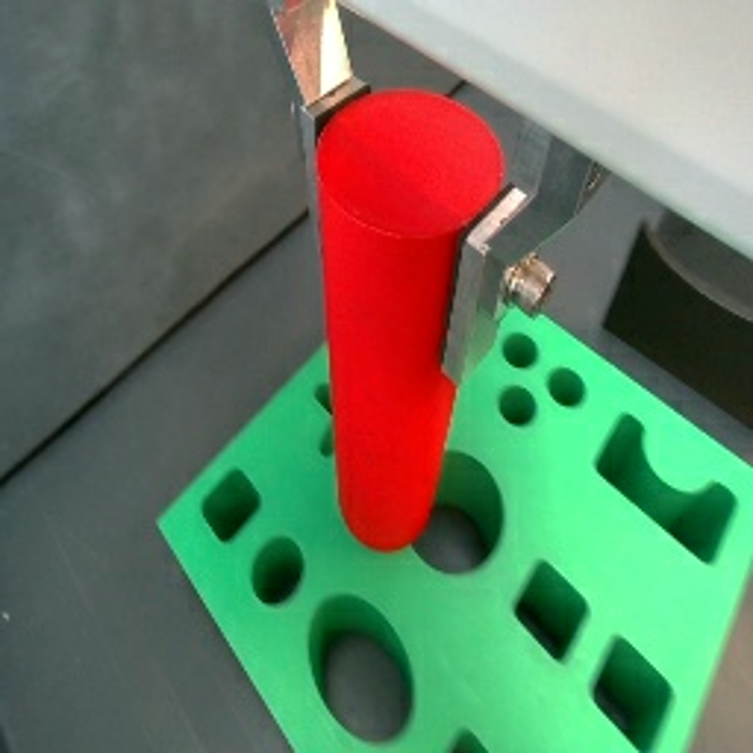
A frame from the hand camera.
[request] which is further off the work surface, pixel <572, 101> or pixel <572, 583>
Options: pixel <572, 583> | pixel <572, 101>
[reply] pixel <572, 101>
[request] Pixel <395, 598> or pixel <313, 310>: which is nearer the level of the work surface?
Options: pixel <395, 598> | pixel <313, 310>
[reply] pixel <313, 310>
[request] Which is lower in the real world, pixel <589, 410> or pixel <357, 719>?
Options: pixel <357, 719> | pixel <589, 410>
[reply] pixel <357, 719>
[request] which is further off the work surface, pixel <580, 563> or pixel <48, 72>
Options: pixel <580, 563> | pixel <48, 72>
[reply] pixel <48, 72>
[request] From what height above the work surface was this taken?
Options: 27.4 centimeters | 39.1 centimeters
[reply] 27.4 centimeters
